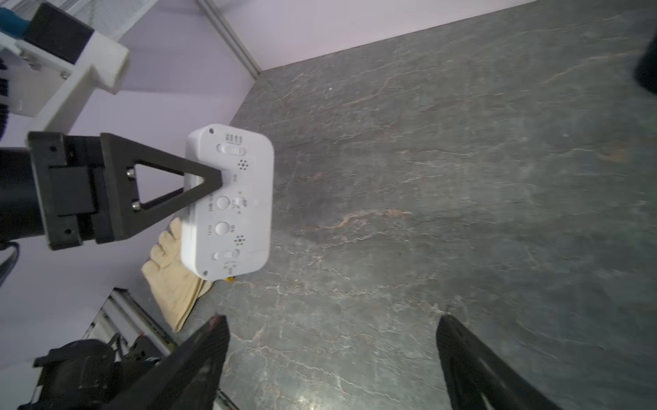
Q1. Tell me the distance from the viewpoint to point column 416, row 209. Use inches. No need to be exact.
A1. 13

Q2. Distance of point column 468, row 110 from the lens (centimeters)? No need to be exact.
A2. 36

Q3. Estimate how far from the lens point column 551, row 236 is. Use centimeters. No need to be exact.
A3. 25

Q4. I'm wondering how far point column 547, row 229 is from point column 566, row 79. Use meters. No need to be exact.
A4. 0.22

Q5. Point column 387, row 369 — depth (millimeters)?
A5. 255

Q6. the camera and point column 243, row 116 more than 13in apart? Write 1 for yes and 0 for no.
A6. 1

